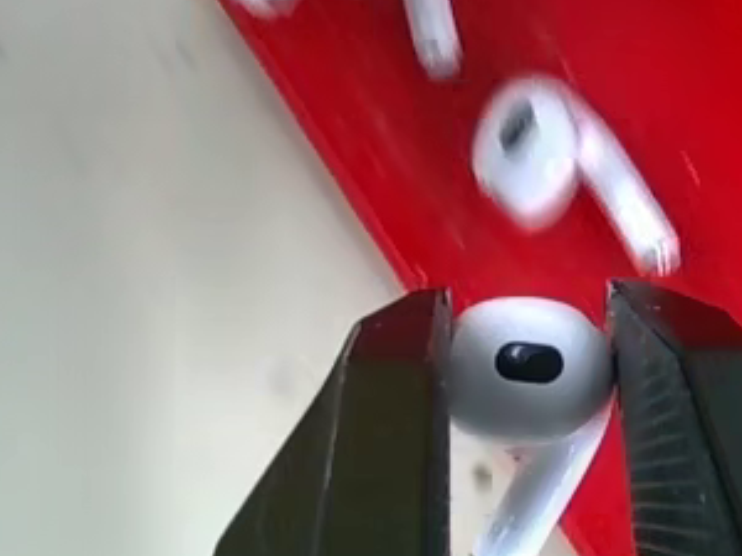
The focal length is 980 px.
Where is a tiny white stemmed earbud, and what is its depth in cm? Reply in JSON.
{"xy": [545, 139], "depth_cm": 15.6}
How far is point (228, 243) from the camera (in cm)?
17.3
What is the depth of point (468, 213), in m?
0.166
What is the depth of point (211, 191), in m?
0.174
